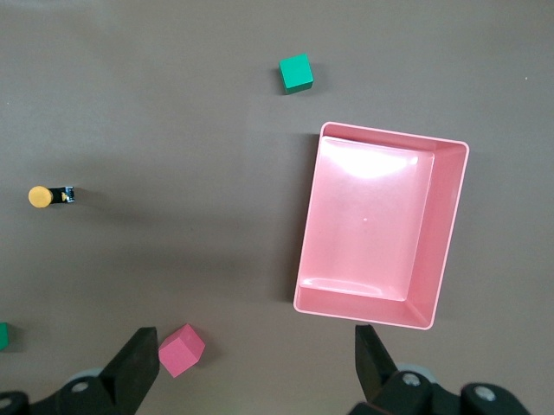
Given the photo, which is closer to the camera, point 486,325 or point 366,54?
point 366,54

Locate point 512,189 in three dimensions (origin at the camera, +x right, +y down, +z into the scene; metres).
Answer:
(0.447, -0.037, 0.635)

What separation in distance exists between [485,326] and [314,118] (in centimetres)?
53.7

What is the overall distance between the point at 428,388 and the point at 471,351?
71.1cm

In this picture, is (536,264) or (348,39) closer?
(348,39)

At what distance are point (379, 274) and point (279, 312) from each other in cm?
21.4

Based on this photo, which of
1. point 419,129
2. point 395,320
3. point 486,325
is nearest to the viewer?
point 395,320

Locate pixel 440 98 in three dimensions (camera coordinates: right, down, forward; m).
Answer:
(0.300, -0.207, 0.619)

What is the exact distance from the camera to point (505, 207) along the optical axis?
639 mm

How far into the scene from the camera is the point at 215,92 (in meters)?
0.627

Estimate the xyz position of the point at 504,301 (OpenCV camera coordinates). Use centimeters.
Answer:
(44.8, 18.4, 66.1)

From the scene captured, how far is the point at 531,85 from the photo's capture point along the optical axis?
61.2 cm

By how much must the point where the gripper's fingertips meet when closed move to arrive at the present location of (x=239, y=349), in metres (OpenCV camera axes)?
(-0.071, 0.230, 0.522)

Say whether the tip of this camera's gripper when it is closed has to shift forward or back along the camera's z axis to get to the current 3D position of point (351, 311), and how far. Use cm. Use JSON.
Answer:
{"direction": "forward", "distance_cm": 43.1}

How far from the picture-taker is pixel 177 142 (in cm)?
63.9

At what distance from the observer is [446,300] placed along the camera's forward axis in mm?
664

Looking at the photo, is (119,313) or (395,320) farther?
(119,313)

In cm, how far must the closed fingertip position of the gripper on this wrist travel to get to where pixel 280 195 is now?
49.1

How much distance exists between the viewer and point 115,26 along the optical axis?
618mm

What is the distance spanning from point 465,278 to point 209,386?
0.565 metres

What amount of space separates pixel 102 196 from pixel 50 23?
13.12 inches

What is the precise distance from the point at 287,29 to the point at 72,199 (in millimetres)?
515

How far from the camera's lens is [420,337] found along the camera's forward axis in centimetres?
67.4

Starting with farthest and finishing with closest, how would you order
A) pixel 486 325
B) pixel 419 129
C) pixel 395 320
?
pixel 486 325 > pixel 419 129 > pixel 395 320

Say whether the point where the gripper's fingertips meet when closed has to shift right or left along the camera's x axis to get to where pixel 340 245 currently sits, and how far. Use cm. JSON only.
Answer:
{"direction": "right", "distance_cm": 13.1}

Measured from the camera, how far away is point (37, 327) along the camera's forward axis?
2.259 ft

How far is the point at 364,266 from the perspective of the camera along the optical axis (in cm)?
66.0
